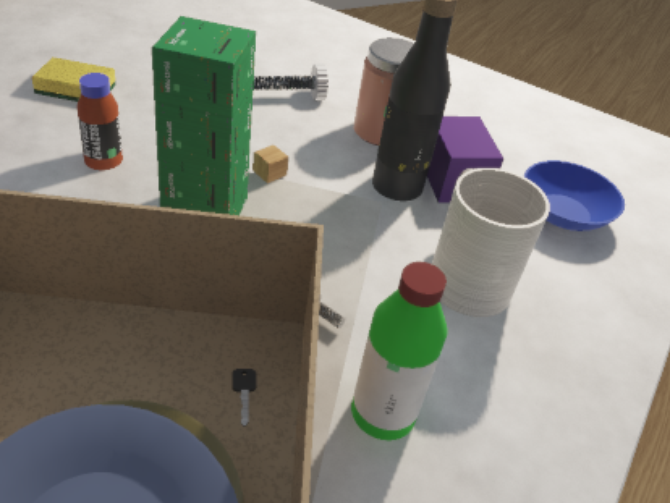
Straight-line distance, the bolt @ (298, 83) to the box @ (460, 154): twenty-six centimetres.
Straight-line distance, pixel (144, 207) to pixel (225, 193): thirteen centimetres.
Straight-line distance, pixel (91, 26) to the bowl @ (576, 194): seventy-two centimetres.
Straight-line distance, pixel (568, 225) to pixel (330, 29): fifty-two centimetres.
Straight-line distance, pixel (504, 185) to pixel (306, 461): thirty-six centimetres.
